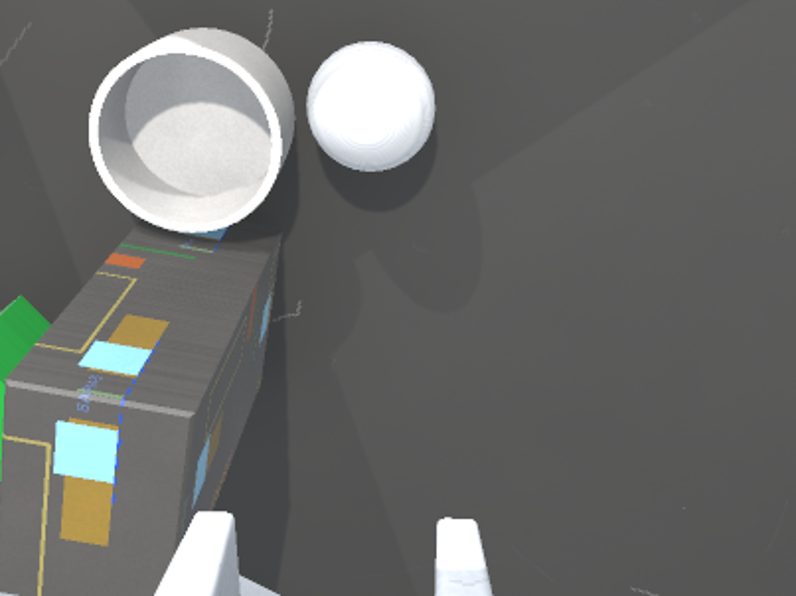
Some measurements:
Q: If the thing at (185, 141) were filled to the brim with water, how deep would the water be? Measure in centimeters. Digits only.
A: 2.2
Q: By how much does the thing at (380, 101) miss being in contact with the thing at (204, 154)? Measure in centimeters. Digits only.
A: 0.5
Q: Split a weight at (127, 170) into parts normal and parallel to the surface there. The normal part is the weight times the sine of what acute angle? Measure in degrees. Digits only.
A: 1
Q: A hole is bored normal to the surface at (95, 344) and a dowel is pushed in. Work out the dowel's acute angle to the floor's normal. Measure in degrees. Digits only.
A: 90
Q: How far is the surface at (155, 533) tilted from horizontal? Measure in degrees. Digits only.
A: 0
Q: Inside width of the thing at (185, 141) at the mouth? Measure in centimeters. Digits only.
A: 4.1
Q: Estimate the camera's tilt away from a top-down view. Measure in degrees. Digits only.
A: 23
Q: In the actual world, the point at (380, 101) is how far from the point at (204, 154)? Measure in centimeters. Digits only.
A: 5.7
